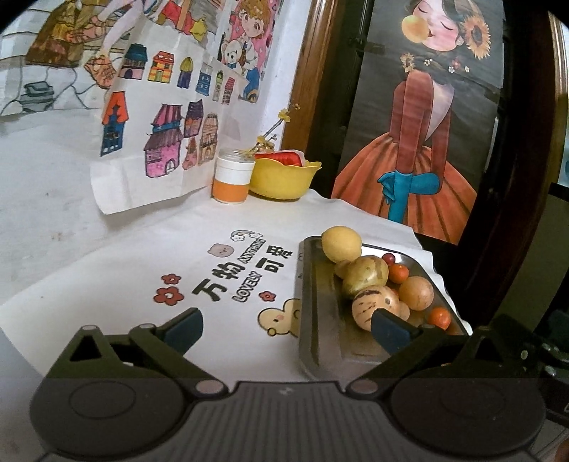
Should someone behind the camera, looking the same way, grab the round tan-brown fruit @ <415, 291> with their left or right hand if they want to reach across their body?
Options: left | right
left
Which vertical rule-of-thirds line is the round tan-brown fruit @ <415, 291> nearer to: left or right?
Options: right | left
right
